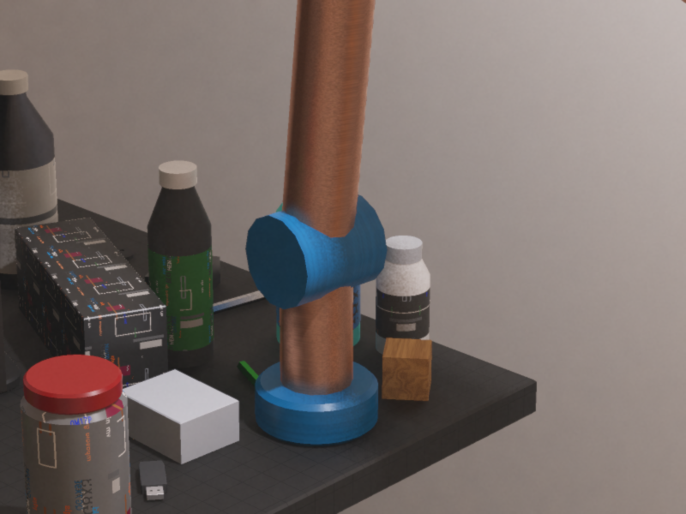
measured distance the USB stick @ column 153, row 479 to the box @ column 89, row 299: 0.19 m.
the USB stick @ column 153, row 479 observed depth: 1.64 m.
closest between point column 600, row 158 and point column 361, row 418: Point column 361, row 418.
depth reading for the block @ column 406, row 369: 1.77 m.
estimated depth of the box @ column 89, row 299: 1.77 m.
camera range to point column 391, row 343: 1.79 m.
